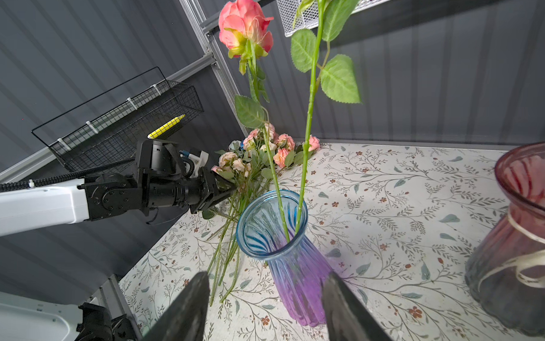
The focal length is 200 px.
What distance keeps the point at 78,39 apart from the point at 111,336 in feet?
2.212

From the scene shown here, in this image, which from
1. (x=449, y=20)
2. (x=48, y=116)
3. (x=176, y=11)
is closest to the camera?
(x=449, y=20)

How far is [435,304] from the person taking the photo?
31.8cm

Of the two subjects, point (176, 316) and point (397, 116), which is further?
point (397, 116)

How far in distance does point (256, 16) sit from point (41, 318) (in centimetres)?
53.8

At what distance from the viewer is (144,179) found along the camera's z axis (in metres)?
0.365

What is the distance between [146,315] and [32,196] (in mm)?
373

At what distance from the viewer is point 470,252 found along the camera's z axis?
35.0 cm

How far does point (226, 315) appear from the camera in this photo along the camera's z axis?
0.422 metres

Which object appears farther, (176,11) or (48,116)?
(176,11)

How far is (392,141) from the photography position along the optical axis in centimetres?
63.4

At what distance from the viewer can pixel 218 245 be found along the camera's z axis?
22.01 inches

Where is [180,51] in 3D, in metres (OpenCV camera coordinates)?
(-0.337, -0.405, 0.721)

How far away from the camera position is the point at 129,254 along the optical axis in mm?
684

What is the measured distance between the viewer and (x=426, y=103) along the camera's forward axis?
0.521 m

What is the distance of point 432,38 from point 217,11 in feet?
2.090

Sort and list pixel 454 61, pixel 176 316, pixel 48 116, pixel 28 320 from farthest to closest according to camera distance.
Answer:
pixel 48 116 > pixel 454 61 > pixel 28 320 > pixel 176 316

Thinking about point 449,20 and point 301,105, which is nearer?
point 449,20

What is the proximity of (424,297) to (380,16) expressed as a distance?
530 millimetres

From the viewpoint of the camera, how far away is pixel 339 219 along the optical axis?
0.487m

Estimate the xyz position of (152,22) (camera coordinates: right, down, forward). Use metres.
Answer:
(-0.393, -0.452, 0.644)

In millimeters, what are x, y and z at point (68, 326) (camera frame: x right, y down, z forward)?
(-337, 242, 328)

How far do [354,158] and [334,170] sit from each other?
0.230 feet
